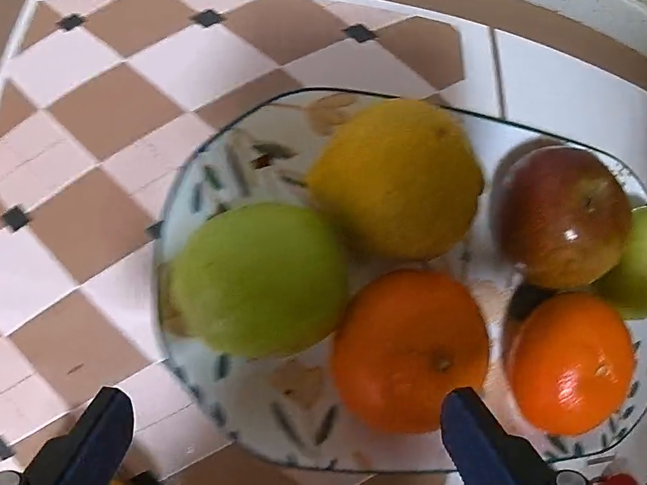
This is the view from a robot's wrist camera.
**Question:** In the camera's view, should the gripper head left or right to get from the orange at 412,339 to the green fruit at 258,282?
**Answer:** Left.

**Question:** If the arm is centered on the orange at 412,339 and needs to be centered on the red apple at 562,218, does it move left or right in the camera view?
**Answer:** Right.

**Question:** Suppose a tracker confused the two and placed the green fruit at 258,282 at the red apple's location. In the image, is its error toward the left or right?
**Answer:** Right.

